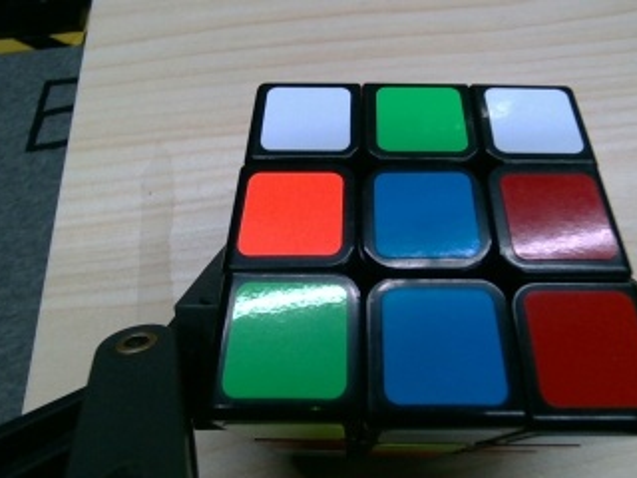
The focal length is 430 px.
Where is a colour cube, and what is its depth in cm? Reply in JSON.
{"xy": [436, 327], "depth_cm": 6.0}
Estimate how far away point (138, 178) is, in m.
0.138
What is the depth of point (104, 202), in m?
0.134
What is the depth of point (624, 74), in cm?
15.6
